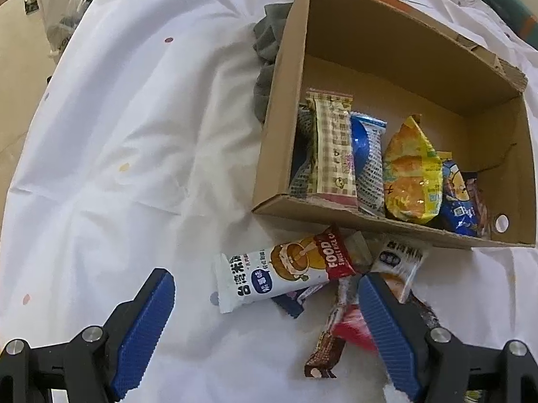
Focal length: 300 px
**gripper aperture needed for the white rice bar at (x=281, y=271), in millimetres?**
~35 mm

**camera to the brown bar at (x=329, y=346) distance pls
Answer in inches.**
~7.5 in

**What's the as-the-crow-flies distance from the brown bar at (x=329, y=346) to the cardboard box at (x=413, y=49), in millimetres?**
~276 mm

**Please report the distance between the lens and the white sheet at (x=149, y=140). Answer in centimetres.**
~24.9 cm

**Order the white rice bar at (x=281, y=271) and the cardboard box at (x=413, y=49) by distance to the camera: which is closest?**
the white rice bar

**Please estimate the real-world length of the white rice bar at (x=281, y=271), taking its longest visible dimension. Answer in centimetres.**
~9.9 cm

